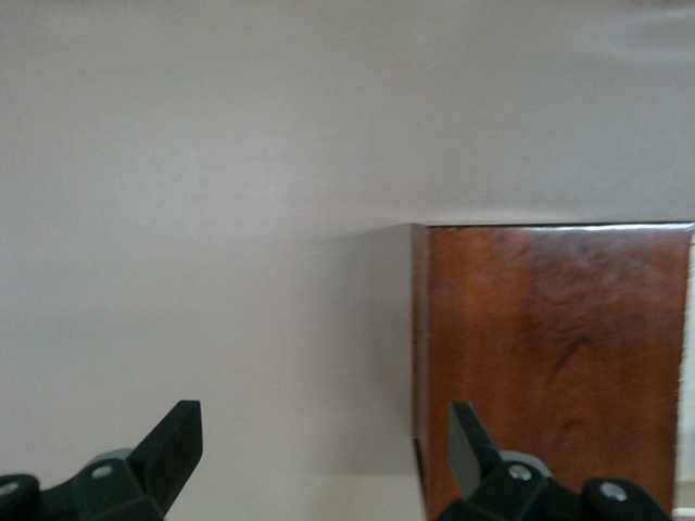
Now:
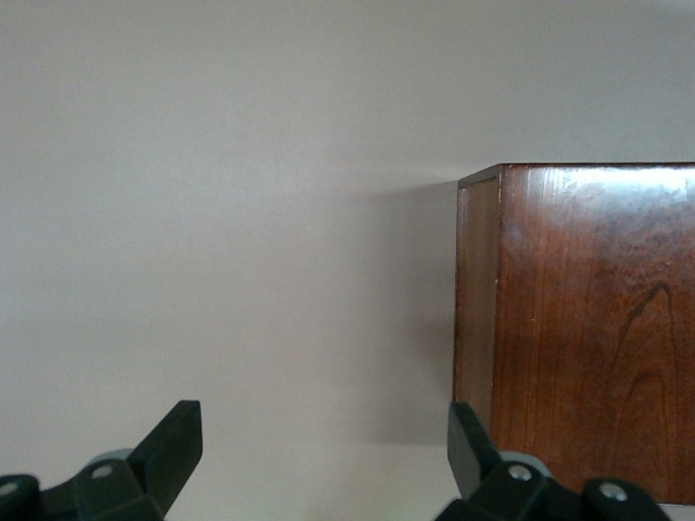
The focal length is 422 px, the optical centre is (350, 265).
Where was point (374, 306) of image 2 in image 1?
[334, 344]
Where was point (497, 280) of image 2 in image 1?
[430, 335]
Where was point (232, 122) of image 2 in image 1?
[195, 170]
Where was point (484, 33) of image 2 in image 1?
[432, 84]
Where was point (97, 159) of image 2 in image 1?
[68, 206]
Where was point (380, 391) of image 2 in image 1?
[342, 425]
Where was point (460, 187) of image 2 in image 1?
[411, 234]
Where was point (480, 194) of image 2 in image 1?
[421, 246]
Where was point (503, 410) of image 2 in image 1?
[438, 456]
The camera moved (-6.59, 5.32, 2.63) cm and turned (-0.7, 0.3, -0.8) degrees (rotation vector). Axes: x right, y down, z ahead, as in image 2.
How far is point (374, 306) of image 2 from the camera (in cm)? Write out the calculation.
In image 1: (334, 344)
Lens distortion: small
Without the rotation = (334, 344) rotated by (0.7, -0.3, 0.8) degrees = (331, 338)
Disparity in x = 331 - 374 = -43 px
Pixels from centre = 331 - 350 = -19 px
Depth = (focal length · move right - pixels from centre · move ahead) / disparity = (422 · (-6.59) - (-19) · 2.63) / (-43) = (-2780.98 - (-49.97)) / (-43) = -2731.01 / (-43) = 63.5 cm
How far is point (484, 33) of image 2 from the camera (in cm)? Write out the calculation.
In image 1: (432, 84)
Lens distortion: small
Without the rotation = (432, 84) rotated by (0.7, -0.3, 0.8) degrees = (433, 79)
Disparity in x = 433 - 484 = -51 px
Pixels from centre = 433 - 350 = 83 px
Depth = (focal length · move right - pixels from centre · move ahead) / disparity = (422 · (-6.59) - 83 · 2.63) / (-51) = (-2780.98 - 218.29) / (-51) = -2999.27 / (-51) = 58.8 cm
